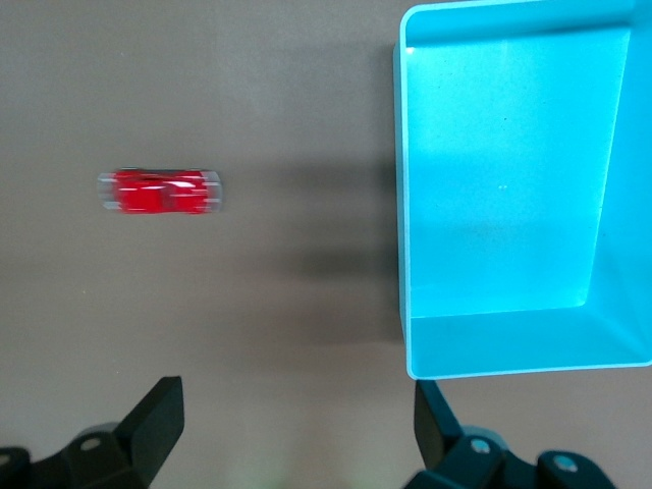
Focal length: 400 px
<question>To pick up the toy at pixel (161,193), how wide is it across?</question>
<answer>4.5 centimeters</answer>
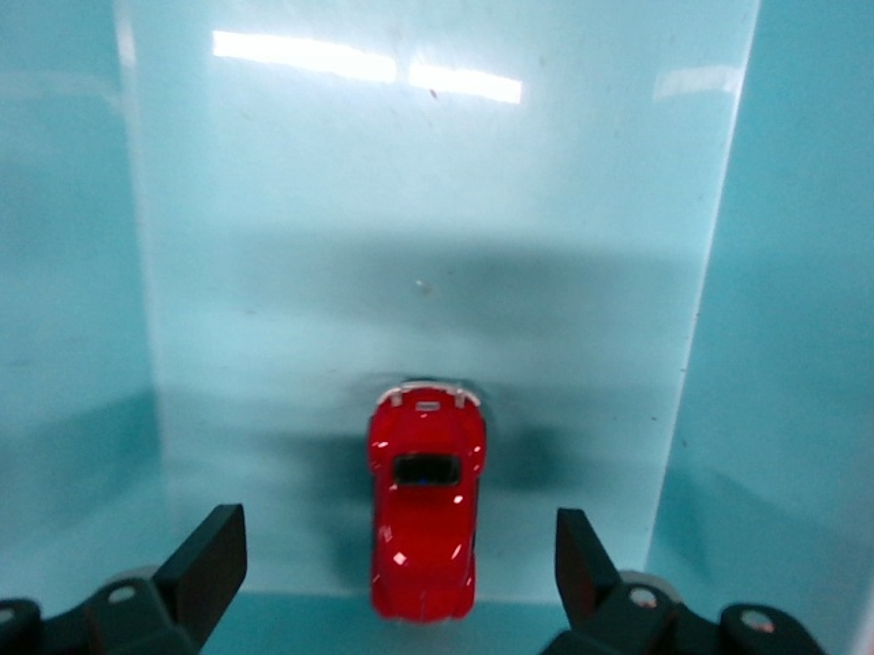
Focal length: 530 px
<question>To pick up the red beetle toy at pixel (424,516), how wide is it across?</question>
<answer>3.8 centimeters</answer>
